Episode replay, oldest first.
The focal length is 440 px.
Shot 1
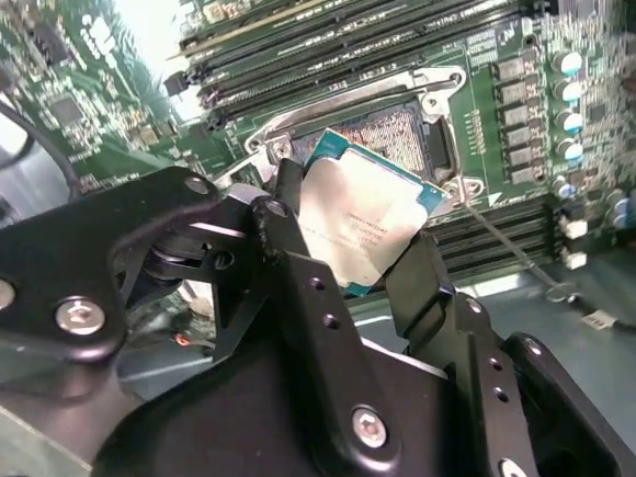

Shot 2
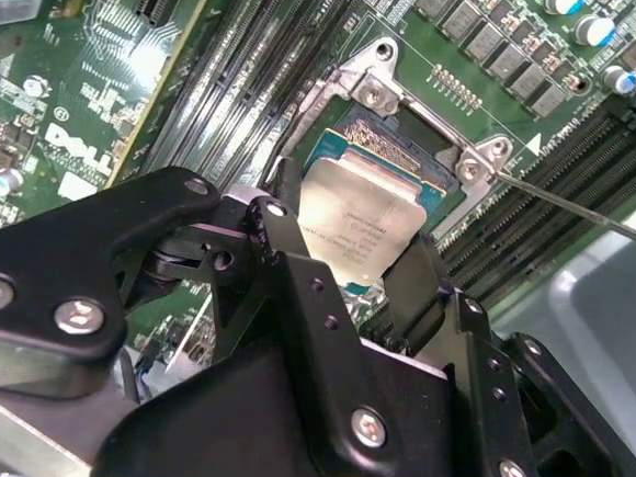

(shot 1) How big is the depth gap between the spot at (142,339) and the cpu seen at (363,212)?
16.3 centimeters
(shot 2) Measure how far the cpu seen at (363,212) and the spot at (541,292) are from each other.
10.5 centimeters
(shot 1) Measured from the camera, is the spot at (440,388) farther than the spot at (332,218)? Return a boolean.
False
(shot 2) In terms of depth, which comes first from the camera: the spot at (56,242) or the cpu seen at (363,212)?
The spot at (56,242)
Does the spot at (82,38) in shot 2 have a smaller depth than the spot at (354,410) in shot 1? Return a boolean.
False
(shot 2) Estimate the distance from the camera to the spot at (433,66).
14.8 centimeters
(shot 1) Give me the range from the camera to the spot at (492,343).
10.5 centimeters
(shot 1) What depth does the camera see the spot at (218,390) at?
6.4 centimeters
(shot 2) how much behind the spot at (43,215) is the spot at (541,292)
11.9 centimeters
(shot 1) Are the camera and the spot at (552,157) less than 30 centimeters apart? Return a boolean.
True
